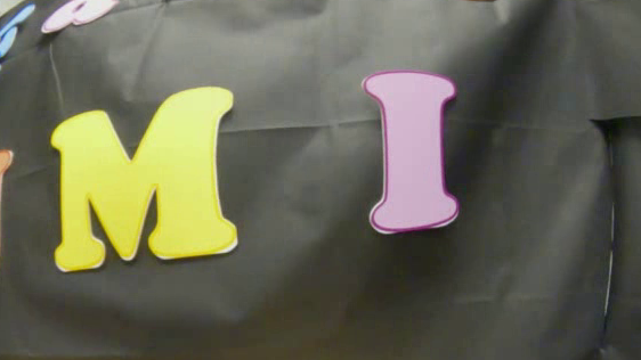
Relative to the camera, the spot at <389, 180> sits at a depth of 57.7 cm.
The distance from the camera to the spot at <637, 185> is 53.3 cm.
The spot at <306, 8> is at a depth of 67.0 cm.
